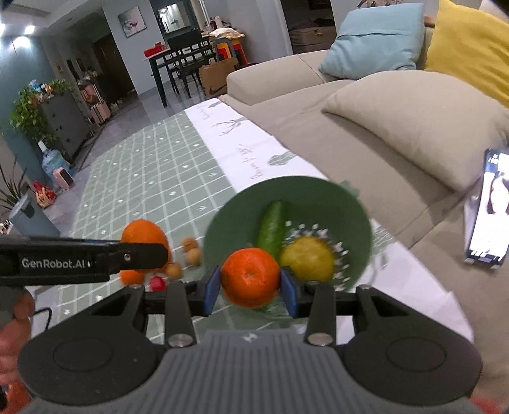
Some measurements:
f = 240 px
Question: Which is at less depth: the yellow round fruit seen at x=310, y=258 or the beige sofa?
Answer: the yellow round fruit

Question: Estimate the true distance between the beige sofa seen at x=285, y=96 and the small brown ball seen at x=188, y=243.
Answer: 64 cm

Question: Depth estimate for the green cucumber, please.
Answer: 30 cm

